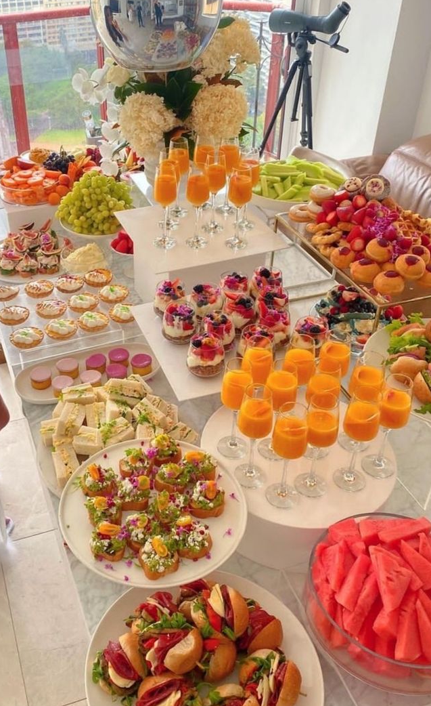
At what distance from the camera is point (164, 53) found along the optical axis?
136cm

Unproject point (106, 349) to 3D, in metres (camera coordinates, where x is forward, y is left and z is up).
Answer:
(2.01, 0.33, 0.01)

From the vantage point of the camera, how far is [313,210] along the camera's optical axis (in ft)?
6.46

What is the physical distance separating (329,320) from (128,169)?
1.39 metres

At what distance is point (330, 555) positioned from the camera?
1218mm

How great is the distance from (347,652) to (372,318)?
940 millimetres

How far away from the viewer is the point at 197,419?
1817 mm

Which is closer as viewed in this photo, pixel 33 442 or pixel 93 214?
pixel 33 442

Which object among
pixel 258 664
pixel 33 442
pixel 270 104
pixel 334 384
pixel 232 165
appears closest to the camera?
pixel 258 664

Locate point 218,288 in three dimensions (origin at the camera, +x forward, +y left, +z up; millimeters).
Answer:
(1822, -8, 177)

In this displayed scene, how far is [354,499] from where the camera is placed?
1419 millimetres

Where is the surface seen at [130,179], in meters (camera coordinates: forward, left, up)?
(2.79, 0.36, 0.73)

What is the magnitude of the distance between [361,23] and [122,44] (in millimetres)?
2936

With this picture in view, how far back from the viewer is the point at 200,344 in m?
1.63

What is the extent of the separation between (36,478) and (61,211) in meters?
1.04

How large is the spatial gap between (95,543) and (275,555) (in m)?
0.39

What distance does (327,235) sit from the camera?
186cm

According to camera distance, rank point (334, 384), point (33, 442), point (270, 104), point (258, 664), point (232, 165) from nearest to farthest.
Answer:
point (258, 664) < point (334, 384) < point (33, 442) < point (232, 165) < point (270, 104)

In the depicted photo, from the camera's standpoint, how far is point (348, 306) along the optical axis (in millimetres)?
1835

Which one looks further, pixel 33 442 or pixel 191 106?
pixel 191 106

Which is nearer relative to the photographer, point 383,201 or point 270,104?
point 383,201

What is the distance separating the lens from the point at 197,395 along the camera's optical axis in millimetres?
1619

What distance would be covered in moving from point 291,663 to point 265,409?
0.48m
